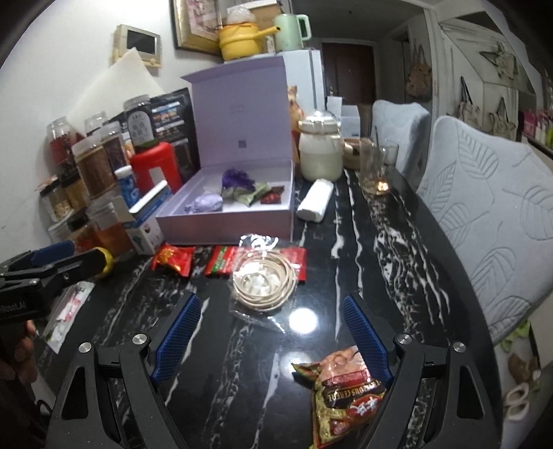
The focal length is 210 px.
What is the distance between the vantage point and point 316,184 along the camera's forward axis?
16.37 inches

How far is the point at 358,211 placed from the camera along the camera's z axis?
36.1cm

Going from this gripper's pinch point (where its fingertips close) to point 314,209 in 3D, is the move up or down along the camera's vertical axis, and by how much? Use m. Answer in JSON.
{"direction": "up", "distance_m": 0.080}

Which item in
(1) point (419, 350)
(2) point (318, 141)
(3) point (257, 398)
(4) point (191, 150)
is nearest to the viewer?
(1) point (419, 350)

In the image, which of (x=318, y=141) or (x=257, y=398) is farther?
(x=318, y=141)

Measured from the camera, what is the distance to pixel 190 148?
18.55 inches

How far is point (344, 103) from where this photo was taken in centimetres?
70.5

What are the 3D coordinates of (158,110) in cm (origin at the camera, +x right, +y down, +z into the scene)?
(-27.1, -29.9, 39.3)

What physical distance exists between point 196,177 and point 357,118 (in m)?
0.688

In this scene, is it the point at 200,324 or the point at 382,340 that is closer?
the point at 382,340

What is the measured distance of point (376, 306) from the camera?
0.210m

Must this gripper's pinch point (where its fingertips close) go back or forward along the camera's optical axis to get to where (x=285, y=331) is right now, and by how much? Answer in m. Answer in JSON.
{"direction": "forward", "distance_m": 0.075}

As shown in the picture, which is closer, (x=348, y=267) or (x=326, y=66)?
(x=348, y=267)

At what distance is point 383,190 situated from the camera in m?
0.396

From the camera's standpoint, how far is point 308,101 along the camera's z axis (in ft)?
3.037

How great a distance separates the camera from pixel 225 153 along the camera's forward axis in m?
0.457

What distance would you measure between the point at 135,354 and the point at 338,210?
0.367 m

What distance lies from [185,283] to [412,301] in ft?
0.959

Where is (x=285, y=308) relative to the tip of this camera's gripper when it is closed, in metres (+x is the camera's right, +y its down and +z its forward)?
(0.014, 0.044, 0.097)

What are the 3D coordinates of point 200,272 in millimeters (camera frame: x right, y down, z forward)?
(-99, 51, 285)

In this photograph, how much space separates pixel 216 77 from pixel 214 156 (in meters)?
0.194

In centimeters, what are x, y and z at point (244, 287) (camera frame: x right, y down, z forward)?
(-3.0, 5.7, 22.9)

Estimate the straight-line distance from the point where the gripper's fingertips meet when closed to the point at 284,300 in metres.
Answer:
0.104

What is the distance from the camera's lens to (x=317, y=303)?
0.226m

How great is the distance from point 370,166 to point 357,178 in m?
0.096

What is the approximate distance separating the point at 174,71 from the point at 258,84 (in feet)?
1.826

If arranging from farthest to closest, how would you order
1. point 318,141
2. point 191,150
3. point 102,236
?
1. point 191,150
2. point 318,141
3. point 102,236
